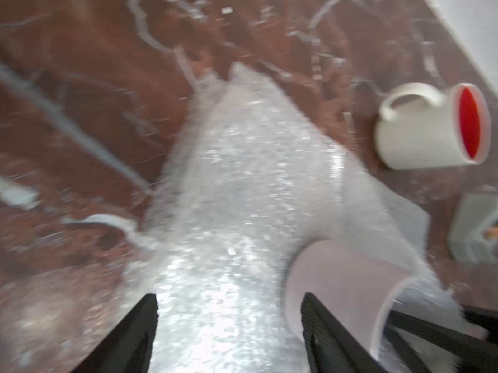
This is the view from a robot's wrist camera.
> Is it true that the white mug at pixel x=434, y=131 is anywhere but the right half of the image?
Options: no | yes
no
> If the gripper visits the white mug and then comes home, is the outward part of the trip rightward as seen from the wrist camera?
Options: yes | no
yes
